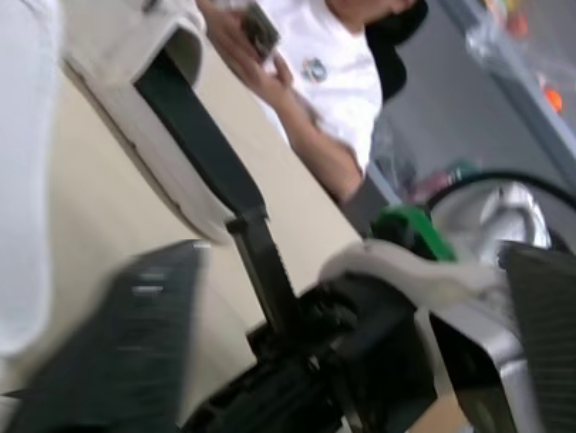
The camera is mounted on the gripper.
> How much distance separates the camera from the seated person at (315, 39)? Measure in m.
1.145m
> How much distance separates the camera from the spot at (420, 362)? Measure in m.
0.180m
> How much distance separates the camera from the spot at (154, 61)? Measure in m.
0.370m
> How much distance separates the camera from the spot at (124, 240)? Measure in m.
0.273m
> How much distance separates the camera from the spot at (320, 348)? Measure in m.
0.176m
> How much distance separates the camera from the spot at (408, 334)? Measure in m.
0.177m
